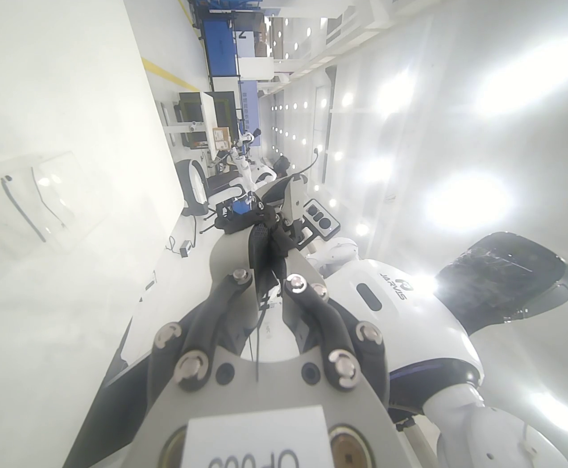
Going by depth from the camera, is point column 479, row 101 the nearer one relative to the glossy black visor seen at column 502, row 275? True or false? false
